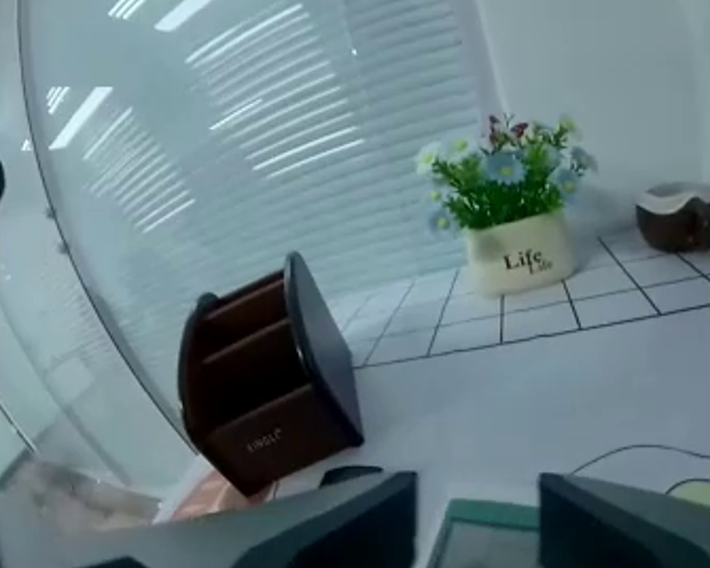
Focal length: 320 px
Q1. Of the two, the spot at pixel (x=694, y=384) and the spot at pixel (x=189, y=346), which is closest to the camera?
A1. The spot at pixel (x=694, y=384).

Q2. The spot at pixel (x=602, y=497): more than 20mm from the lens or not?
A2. Yes.

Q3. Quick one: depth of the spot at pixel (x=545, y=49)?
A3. 309mm.

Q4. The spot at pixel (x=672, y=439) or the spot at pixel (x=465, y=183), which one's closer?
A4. The spot at pixel (x=672, y=439).

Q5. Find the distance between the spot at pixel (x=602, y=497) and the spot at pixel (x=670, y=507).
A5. 18mm.

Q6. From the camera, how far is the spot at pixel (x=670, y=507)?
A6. 38mm.

